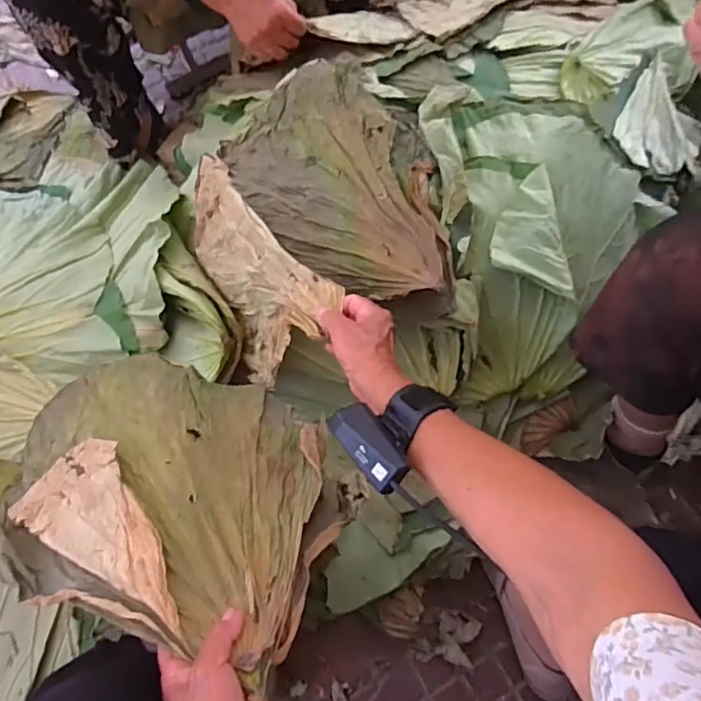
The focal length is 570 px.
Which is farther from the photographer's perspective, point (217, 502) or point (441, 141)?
point (441, 141)

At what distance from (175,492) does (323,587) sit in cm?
37.4

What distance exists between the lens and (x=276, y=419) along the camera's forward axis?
62.9 cm

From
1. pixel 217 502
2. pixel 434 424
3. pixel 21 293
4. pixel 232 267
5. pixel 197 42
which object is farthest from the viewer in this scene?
pixel 197 42

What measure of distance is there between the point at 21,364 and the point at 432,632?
0.689 meters

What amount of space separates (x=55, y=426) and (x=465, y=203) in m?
0.538

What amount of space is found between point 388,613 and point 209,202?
0.586 metres

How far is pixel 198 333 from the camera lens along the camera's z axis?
81.8cm

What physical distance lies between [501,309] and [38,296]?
677 millimetres

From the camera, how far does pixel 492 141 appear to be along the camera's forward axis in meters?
0.766

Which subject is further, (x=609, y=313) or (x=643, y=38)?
(x=643, y=38)

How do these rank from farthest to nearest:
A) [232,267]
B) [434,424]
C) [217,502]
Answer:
[232,267]
[217,502]
[434,424]

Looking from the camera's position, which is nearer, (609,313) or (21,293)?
(609,313)

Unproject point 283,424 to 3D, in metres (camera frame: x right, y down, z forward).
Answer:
(-0.075, 0.081, 0.623)

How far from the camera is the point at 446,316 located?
2.322 feet

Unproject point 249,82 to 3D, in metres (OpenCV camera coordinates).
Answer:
(-0.166, -0.441, 0.906)

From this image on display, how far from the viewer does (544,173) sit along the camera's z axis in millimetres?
757

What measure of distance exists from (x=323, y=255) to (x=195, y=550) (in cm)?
39.3

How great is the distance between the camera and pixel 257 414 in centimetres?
61.5

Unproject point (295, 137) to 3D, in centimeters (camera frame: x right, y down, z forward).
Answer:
(-7.6, -28.7, 74.9)

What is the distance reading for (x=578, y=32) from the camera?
91.2 centimetres

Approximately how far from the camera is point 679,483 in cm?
88.3

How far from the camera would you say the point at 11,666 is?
0.729m
